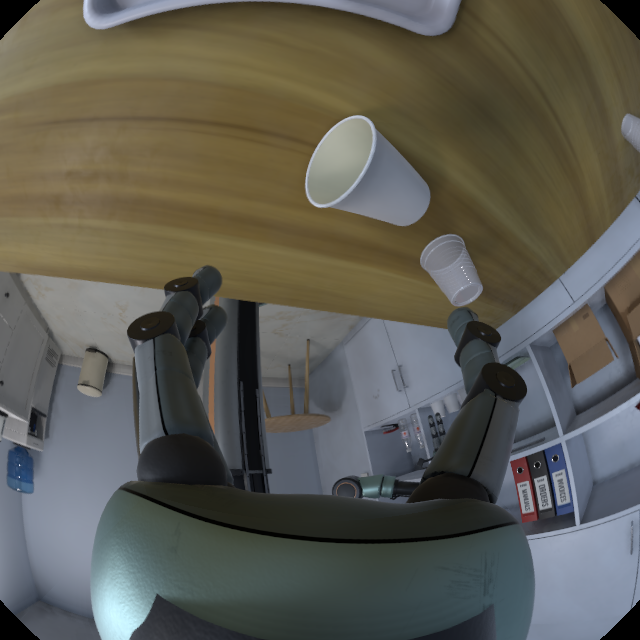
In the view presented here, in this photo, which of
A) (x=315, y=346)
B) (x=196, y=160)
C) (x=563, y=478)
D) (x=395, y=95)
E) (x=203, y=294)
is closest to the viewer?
(x=203, y=294)

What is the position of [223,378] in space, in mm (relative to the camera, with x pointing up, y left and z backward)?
(-158, 261, -648)

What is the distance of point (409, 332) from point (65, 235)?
1480 millimetres

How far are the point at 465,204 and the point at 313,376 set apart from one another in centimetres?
239.0

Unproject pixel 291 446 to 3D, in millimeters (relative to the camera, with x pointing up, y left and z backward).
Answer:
(-1199, 270, -2217)

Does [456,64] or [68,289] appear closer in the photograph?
[456,64]

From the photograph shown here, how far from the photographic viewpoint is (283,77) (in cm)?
12.8

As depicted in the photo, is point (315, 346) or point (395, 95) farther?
point (315, 346)

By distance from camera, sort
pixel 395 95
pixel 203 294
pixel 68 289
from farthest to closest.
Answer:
pixel 68 289, pixel 395 95, pixel 203 294

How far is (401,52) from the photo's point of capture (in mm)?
112

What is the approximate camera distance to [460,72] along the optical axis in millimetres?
121

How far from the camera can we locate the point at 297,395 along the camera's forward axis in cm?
255.9

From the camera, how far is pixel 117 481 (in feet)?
4.376

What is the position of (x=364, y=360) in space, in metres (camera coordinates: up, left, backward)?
(-0.286, -0.314, -1.776)

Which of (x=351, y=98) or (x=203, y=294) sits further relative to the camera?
(x=351, y=98)

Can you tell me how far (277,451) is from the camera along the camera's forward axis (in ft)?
7.004

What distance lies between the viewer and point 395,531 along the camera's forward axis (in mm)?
26

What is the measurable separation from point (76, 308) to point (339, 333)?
200.3cm

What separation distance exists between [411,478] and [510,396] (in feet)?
5.093

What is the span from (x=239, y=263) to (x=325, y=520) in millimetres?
288

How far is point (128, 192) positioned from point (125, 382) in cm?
241.6

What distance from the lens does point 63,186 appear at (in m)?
0.136

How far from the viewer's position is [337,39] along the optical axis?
0.104 m
